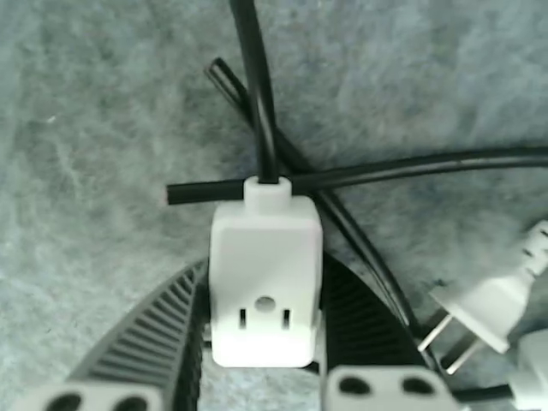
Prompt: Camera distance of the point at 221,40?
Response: About 101 millimetres from the camera.

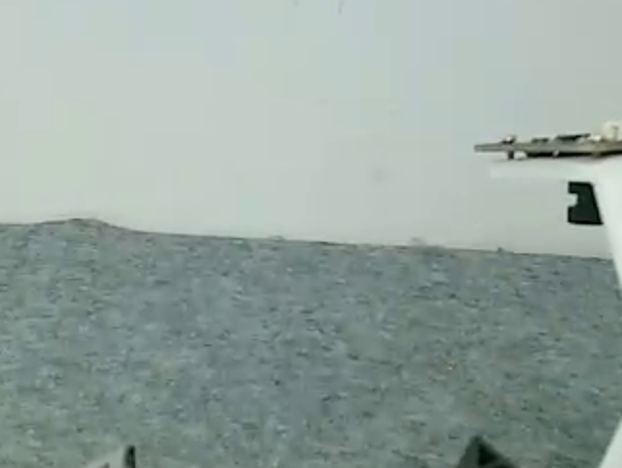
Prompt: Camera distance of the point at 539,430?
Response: About 358 millimetres from the camera.

